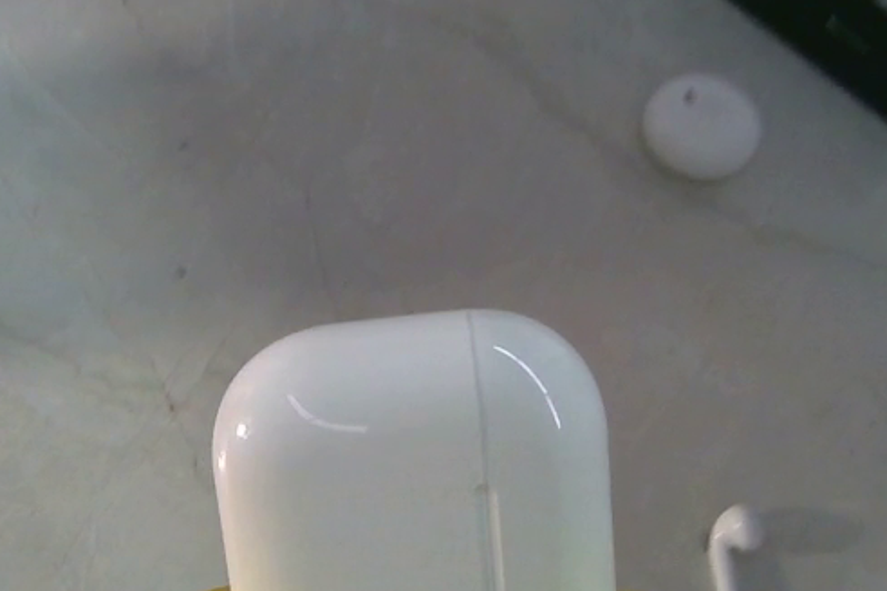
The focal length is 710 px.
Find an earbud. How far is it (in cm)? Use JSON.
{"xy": [739, 530], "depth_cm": 23.6}
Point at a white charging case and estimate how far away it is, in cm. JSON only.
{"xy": [414, 463], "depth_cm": 7.2}
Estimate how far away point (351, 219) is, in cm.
28.4
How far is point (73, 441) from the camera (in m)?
0.238
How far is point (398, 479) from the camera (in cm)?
7.3
